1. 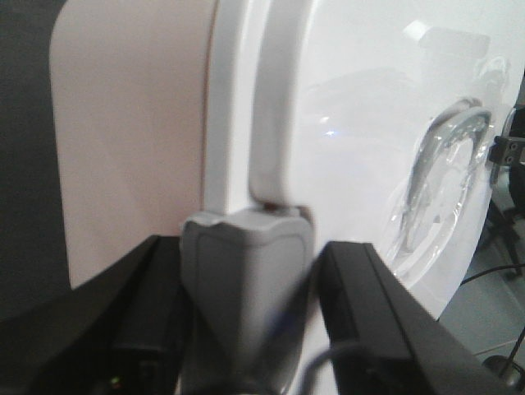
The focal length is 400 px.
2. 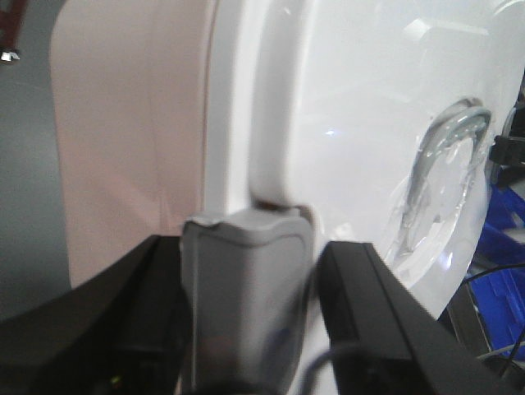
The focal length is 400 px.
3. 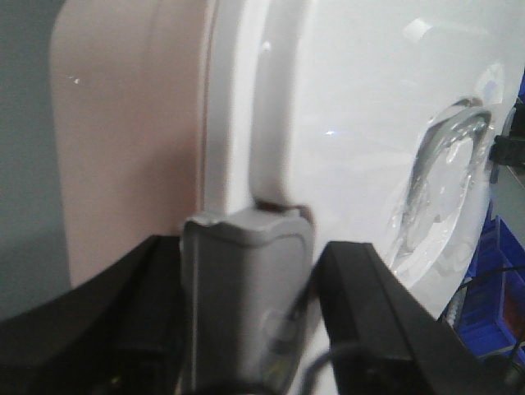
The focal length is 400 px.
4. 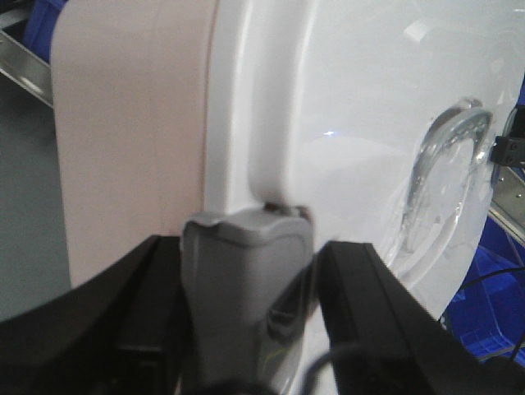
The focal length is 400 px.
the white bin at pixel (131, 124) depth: 11.5 centimeters
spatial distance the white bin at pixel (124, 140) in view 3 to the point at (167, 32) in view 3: 3.3 centimeters
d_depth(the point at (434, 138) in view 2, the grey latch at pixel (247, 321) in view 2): 9.3 centimeters
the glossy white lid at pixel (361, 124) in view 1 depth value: 12.0 centimeters
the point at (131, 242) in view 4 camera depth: 13.1 centimeters
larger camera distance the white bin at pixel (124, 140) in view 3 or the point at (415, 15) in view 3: The point at (415, 15) in view 3
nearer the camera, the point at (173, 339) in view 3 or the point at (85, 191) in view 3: The point at (173, 339) in view 3
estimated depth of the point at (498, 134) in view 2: 31.3 centimeters
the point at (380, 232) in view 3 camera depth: 17.9 centimeters
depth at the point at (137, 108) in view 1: 10.3 centimeters
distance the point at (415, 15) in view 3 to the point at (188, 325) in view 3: 11.8 centimeters
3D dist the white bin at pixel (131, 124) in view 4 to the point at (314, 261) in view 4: 6.4 centimeters
